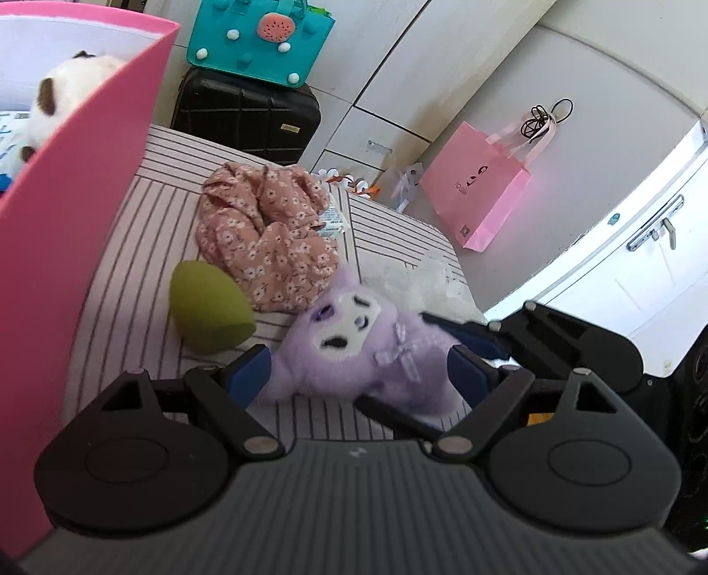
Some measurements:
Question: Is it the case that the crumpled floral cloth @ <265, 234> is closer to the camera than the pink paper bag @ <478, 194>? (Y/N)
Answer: Y

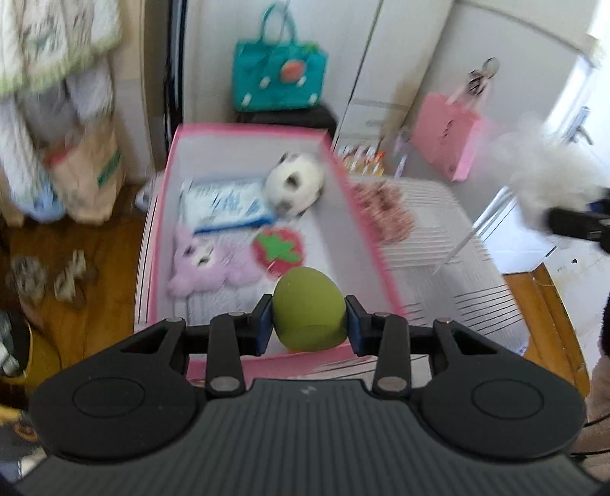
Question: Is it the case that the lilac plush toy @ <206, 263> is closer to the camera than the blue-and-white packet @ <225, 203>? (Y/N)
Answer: Y

